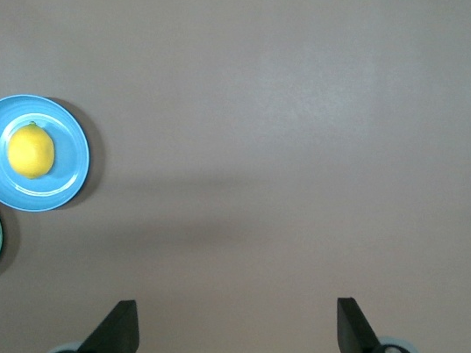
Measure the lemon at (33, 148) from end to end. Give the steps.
Physical size ≈ 7.5 cm
Edge pixels: (14, 169), (48, 134)
Size in the image = √((48 − 14)² + (169 − 134)²) = 49 px
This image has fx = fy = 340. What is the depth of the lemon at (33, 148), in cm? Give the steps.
Distance from the camera = focal length × physical size / size in the image = 340 × 7.5 / 49 = 52.0 cm
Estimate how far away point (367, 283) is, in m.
0.632
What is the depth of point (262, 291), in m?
0.631
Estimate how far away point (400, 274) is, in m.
0.631
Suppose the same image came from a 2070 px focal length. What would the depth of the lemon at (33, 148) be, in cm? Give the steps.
Distance from the camera = focal length × physical size / size in the image = 2070 × 7.5 / 49 = 316.8 cm
